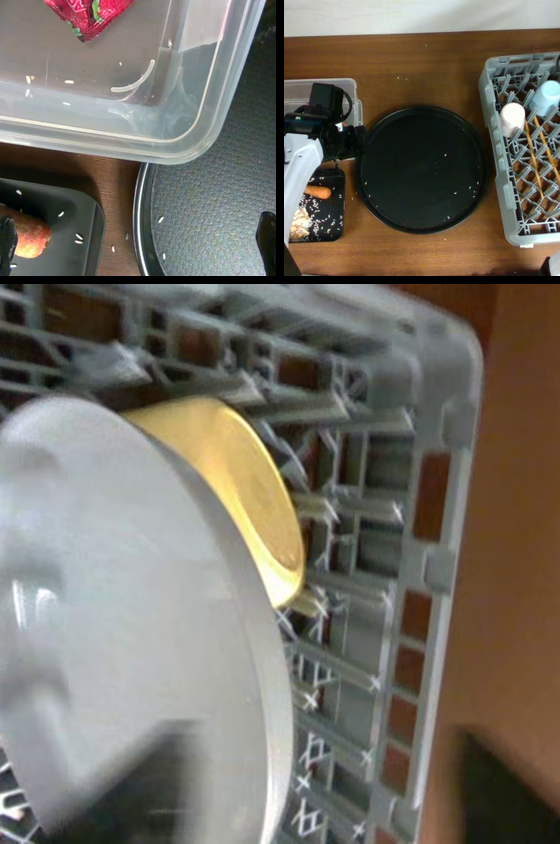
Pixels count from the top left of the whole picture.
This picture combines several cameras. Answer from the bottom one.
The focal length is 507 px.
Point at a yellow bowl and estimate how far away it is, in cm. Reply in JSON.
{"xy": [238, 486], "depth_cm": 24.0}
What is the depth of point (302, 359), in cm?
32.7
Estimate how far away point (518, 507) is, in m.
0.47
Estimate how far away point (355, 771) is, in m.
0.39
